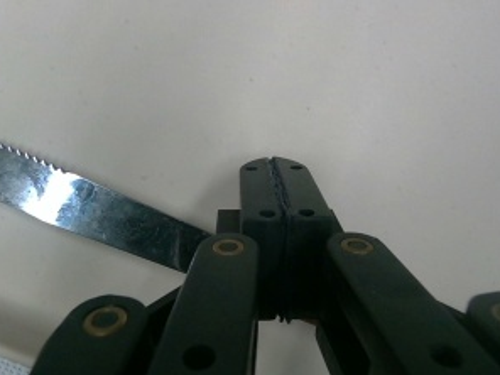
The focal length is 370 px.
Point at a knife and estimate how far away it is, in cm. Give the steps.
Location: (59, 198)
Opposite edges: (33, 215), (54, 165)
Size in pixels = sqrt((54 - 33)^2 + (215 - 165)^2) = 54 px
Real size ≈ 1.5 cm
Distance from the camera = focal length * real size / size in pixels = 370 * 1.5 / 54 = 10.3 cm
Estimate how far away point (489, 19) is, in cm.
11.6
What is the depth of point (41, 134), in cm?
10.4
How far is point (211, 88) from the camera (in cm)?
10.8
